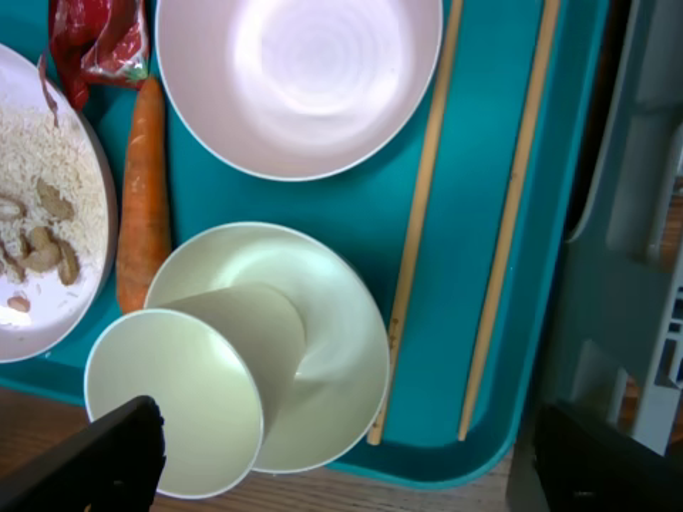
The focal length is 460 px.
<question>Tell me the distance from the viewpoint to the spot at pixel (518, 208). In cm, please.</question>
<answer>About 22 centimeters</answer>
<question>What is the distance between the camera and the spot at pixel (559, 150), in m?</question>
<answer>About 0.20 meters</answer>
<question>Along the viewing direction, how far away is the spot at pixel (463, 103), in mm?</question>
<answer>About 216 millimeters</answer>
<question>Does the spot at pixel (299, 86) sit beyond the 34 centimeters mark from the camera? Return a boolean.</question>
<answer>False</answer>
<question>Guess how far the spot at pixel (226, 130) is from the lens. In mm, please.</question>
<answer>About 214 millimeters</answer>
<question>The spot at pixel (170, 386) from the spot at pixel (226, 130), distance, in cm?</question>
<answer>About 12 centimeters</answer>
